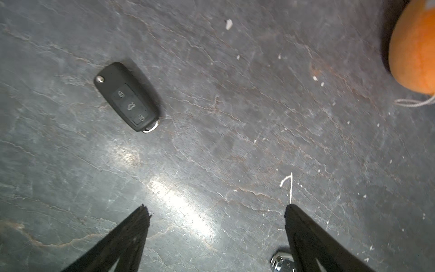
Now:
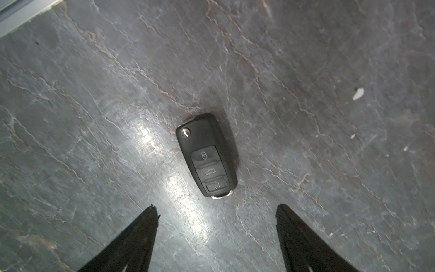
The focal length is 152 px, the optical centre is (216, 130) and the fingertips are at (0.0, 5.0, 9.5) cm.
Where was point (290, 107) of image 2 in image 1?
[183, 46]
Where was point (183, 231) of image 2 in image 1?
[135, 174]
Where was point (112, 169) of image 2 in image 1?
[55, 135]
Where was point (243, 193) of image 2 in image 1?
[173, 126]
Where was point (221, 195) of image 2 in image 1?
[148, 125]
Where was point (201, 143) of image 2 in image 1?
[115, 85]
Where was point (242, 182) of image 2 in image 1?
[169, 116]
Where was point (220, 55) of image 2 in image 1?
[114, 18]
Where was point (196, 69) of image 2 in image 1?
[99, 34]
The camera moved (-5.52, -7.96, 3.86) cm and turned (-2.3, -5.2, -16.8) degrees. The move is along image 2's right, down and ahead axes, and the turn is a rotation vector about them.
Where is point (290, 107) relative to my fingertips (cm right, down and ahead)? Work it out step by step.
Same point in image 1: (183, 46)
Lens distortion: small
Without the rotation = (183, 46) rotated by (2.3, 5.2, 16.8) degrees = (223, 35)
Parallax in y = 35 - 107 = -72 px
Pixels from centre = 35 - 130 = -95 px
Depth = (focal length · move down - pixels from centre · move ahead) / parallax = (152 · (-7.96) - (-95) · 3.86) / (-72) = (-1209.92 - (-366.7)) / (-72) = -843.22 / (-72) = 11.7 cm
Right of the camera = (x - centre x) · depth / focal length = (290 - 216) · 11.7 / 152 = 5.7 cm
Down from the camera = (y - centre y) · depth / focal length = (107 - 130) · 11.7 / 152 = -1.8 cm
Offset = (right, down, depth) - fingertips = (5.7, -1.8, 11.7) - (0.0, 5.0, 9.5) = (5.7, -6.8, 2.2) cm
Between the fingers? no
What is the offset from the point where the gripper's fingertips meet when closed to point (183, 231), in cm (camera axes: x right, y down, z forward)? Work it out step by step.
Same point in image 1: (135, 174)
Lens distortion: small
Without the rotation = (135, 174) rotated by (2.3, 5.2, 16.8) degrees = (145, 144)
Parallax in y = 144 - 231 = -87 px
Pixels from centre = 144 - 130 = 14 px
Depth = (focal length · move down - pixels from centre · move ahead) / parallax = (152 · (-7.96) - 14 · 3.86) / (-87) = (-1209.92 - 54.04) / (-87) = -1263.96 / (-87) = 14.5 cm
Right of the camera ≈ -3.2 cm
Down from the camera ≈ 9.0 cm
Offset = (right, down, depth) - fingertips = (-3.2, 9.0, 14.5) - (0.0, 5.0, 9.5) = (-3.2, 4.0, 5.0) cm
Between the fingers? no
